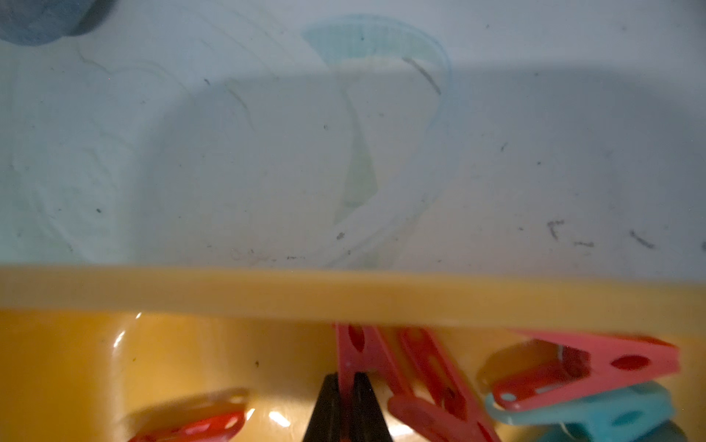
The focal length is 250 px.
Input: Could you estimate how far point 466,26 is from the camera?
Output: 88 millimetres.
Input: what depth is the red peg located at 359,352 at
Output: 92 millimetres.
Input: How far does point 468,262 lie from the point of view of this shot?
Output: 94 millimetres.
Input: In three-dimensional space, how far apart are the red peg located at 359,352 and point 541,378?
Output: 68 millimetres.
Input: Tell me the distance from the camera to point 504,127.
Output: 90 millimetres.
Input: Tell me if point 109,132 is beyond 40 millimetres from the camera. Return a boolean.
Output: True
Input: Give the depth of point 477,61 relative to the camera.
Output: 88 millimetres.
Input: distance from camera to point 478,96?
Output: 89 millimetres.
